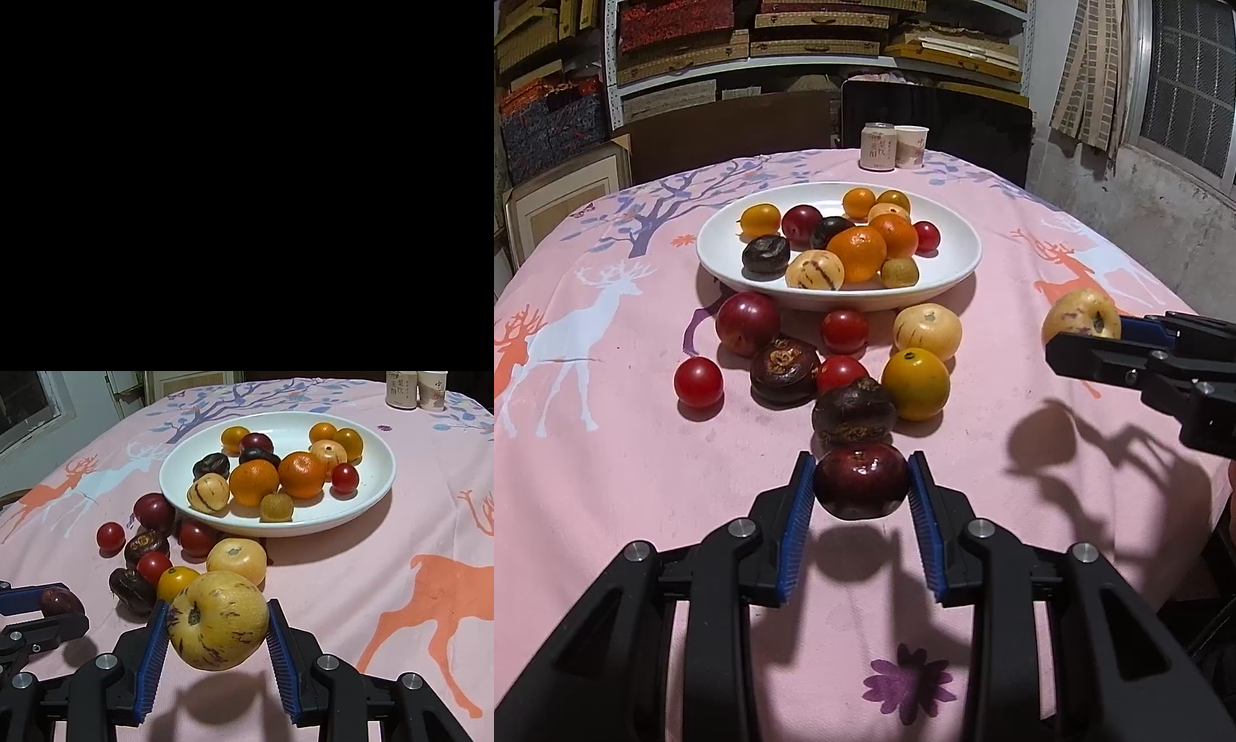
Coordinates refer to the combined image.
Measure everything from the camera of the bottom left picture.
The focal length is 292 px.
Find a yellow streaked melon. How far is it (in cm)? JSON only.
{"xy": [218, 621], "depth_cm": 9.5}
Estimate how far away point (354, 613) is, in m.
0.171
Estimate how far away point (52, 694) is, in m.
0.064
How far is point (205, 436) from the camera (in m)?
0.381
